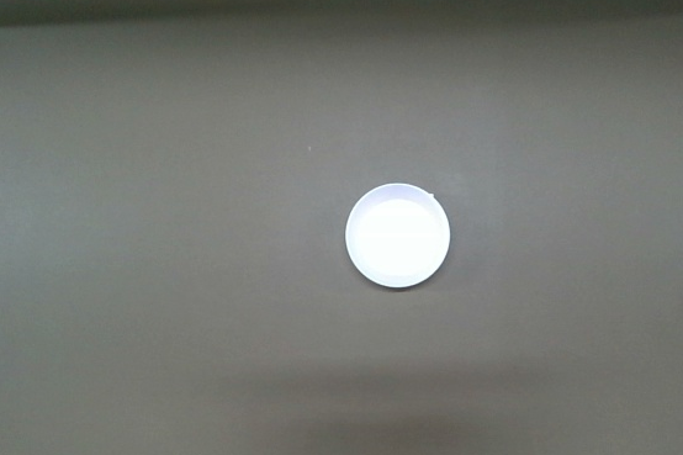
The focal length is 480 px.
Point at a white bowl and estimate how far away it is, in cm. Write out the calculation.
Location: (398, 223)
Opposite edges: (345, 236), (449, 236)
Apparent size = 449 - 345 = 104 px
Real size: about 12.5 cm
Distance from the camera = focal length * real size / apparent size = 480 * 12.5 / 104 = 57.7 cm
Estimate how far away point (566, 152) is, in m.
0.568
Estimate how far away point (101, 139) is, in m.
0.602
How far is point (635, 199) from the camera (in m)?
0.567
